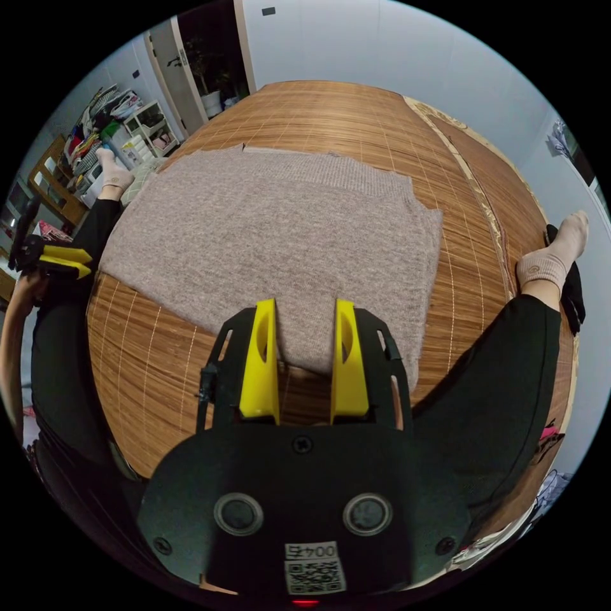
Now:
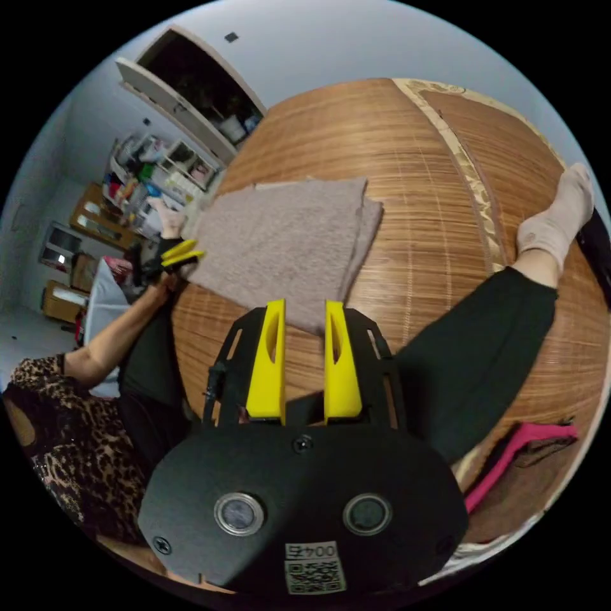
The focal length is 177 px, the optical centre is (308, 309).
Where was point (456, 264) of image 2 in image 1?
[485, 287]
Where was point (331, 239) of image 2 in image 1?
[362, 225]
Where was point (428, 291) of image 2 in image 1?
[467, 313]
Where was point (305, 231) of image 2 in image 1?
[321, 205]
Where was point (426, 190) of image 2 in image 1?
[453, 204]
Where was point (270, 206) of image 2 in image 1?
[260, 166]
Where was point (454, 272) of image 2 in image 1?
[485, 294]
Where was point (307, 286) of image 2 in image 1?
[326, 287]
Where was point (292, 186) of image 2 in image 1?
[295, 151]
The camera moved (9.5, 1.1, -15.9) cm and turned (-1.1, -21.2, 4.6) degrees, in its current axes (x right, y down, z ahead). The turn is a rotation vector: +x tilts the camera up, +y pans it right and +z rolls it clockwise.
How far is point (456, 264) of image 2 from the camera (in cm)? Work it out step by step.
Match in image 1: (485, 287)
Lens distortion: too large to triangulate
Estimated depth ≈ 24.6 cm
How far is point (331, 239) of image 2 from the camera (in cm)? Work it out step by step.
Match in image 1: (362, 225)
Lens distortion: too large to triangulate
Estimated depth ≈ 34.4 cm
